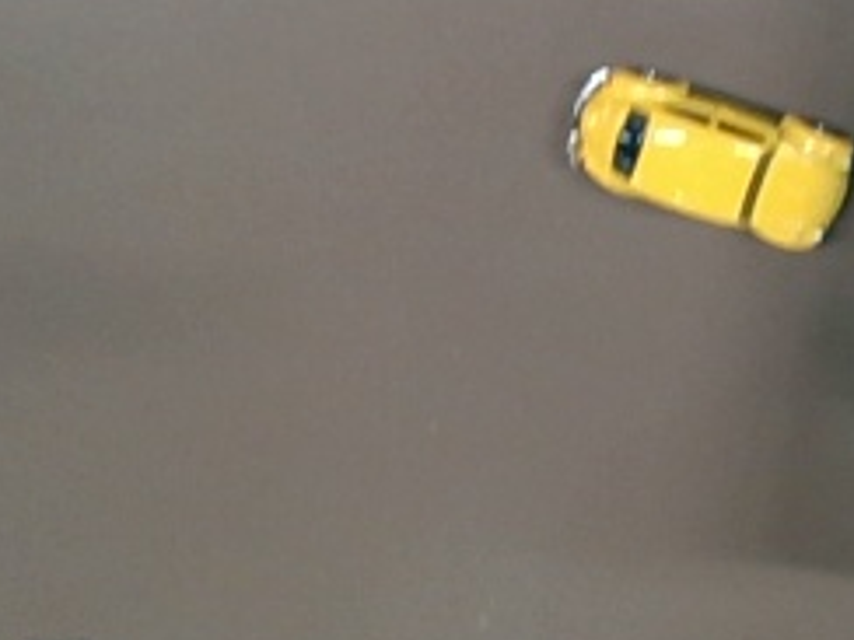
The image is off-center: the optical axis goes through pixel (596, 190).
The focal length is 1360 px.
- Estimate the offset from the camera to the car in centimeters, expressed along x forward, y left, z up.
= (49.2, -4.2, 1.3)
